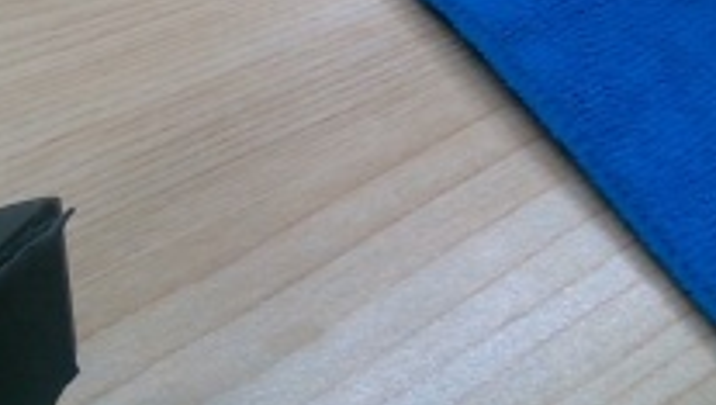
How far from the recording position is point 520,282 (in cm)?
14.1

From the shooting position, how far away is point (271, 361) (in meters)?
0.131

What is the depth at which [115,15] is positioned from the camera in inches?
6.84

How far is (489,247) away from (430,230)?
0.45 inches

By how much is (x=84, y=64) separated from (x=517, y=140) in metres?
0.096

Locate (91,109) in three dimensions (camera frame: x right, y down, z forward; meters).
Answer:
(-0.058, -0.020, 0.159)

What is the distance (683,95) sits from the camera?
163mm

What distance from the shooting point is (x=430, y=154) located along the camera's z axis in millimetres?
155

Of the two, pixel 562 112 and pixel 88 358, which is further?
pixel 562 112

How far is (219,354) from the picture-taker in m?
0.131

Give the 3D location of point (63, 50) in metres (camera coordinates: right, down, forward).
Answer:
(-0.067, -0.035, 0.168)

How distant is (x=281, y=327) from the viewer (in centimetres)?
13.4

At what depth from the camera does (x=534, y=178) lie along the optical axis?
0.153 m

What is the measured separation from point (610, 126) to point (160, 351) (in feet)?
0.329

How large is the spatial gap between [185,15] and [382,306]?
86 millimetres

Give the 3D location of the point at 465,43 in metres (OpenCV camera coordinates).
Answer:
(0.024, -0.036, 0.172)

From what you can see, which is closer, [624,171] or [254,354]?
[254,354]

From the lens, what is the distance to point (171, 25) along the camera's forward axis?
172 mm

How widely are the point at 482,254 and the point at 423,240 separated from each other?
11 millimetres

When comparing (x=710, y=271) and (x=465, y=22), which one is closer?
(x=710, y=271)

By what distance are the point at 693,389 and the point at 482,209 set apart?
4.8cm
